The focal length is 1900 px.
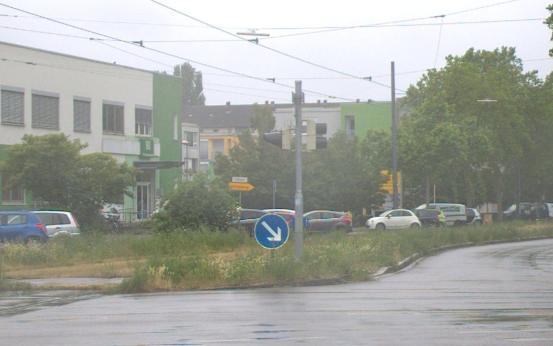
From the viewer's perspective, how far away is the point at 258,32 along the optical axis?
32093mm

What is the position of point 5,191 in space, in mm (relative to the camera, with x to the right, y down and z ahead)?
(-10945, 736, 77279)

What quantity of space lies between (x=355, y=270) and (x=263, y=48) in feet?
14.2

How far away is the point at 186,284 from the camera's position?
3069 centimetres

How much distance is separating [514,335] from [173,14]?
13435mm

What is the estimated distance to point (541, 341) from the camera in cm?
1902

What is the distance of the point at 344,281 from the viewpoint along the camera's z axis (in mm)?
32329

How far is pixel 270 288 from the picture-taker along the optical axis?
101 ft

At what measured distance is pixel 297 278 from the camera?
31636mm

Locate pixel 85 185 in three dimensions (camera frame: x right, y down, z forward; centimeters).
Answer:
(-744, 46, 7412)

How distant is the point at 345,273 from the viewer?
1291 inches

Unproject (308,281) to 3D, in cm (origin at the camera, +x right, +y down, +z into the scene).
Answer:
(54, 180, 3161)

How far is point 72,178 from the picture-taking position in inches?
2910

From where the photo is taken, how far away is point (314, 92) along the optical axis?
35859 mm
